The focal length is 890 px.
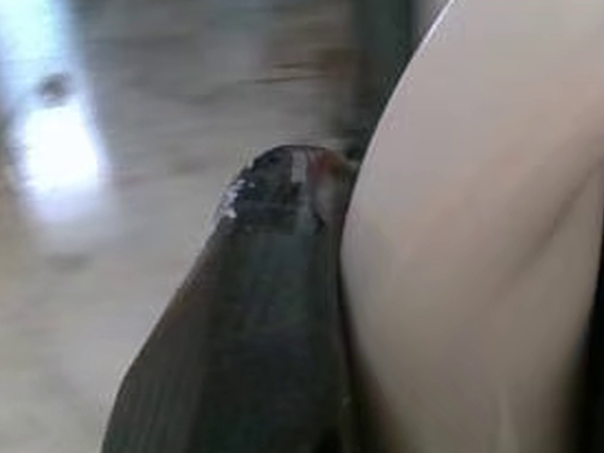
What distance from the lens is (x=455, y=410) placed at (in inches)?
2.66

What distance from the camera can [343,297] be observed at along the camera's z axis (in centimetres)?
7.3

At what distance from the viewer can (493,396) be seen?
0.221 ft

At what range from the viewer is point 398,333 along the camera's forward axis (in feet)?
0.219

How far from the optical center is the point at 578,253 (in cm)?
6.4

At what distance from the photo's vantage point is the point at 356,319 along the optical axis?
2.82 inches
